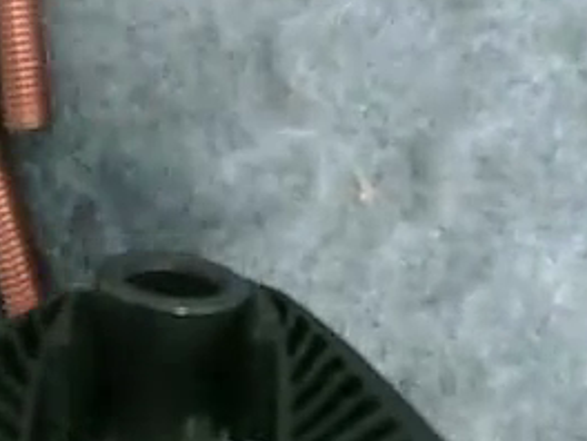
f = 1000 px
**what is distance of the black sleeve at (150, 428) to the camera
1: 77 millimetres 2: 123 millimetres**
2

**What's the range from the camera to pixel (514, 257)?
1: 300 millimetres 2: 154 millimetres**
2

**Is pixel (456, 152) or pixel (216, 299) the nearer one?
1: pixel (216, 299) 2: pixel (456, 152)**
1

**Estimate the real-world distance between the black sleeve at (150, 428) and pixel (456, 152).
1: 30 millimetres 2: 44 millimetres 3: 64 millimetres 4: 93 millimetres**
3

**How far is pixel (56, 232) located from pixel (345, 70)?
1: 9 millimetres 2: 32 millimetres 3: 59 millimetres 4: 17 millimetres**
3

